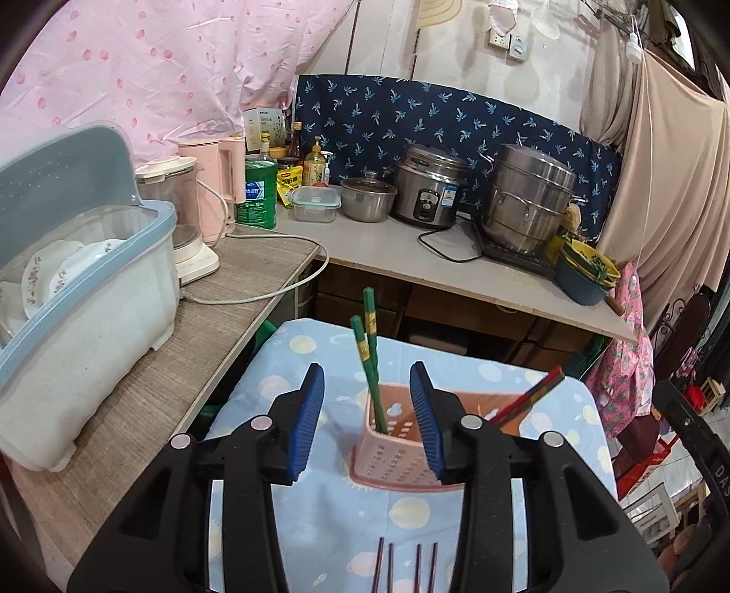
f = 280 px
Prompt: what is distance of the surface at <567, 280> to the camera
I need it in centimeters. Use a full sentence.
Response: The surface at <567, 280> has a depth from the camera of 71.8 centimeters.

Prompt: what is distance of the surface at <537, 362> to the camera
I need it in centimeters. Use a full sentence.
Response: The surface at <537, 362> has a depth from the camera of 86.5 centimeters.

Prompt: what is distance of the surface at <471, 73> to the camera
I need it in centimeters. Use a full sentence.
Response: The surface at <471, 73> has a depth from the camera of 83.7 centimeters.

Prompt: what is distance of the surface at <405, 94> to the camera
I need it in centimeters. Use a full sentence.
Response: The surface at <405, 94> has a depth from the camera of 87.5 centimeters.

Prompt: what is distance of the surface at <322, 137> to the camera
I need it in centimeters. Use a full sentence.
Response: The surface at <322, 137> has a depth from the camera of 106.7 centimeters.

